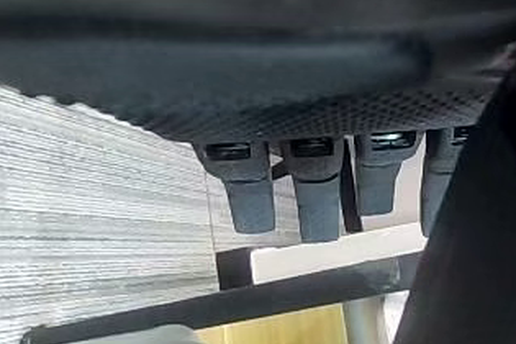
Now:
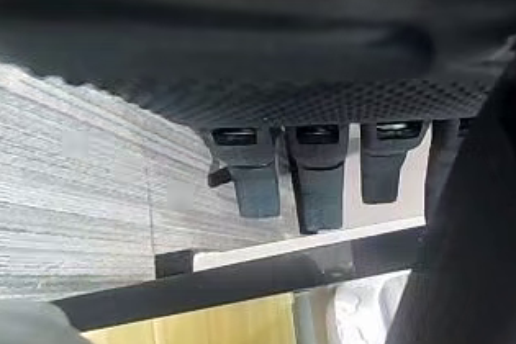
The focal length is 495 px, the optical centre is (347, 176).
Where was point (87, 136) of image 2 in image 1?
[155, 151]
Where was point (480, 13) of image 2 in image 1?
on the gripper
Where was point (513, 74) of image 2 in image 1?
on the gripper
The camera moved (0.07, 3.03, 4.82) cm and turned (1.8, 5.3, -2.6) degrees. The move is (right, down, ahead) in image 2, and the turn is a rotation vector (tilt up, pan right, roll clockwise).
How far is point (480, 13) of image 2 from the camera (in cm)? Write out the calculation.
Same point in image 1: it moves with the camera, so can't triangulate
Depth by eye ≈ 5.7 cm
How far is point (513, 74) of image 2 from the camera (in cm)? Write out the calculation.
Same point in image 1: it moves with the camera, so can't triangulate
Depth by eye ≈ 6.2 cm
